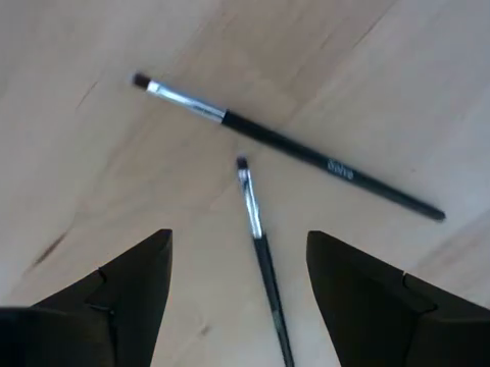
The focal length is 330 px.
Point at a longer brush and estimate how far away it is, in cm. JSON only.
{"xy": [224, 116], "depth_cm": 13.4}
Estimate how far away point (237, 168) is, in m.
0.14
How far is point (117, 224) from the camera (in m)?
0.15
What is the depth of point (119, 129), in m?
0.14
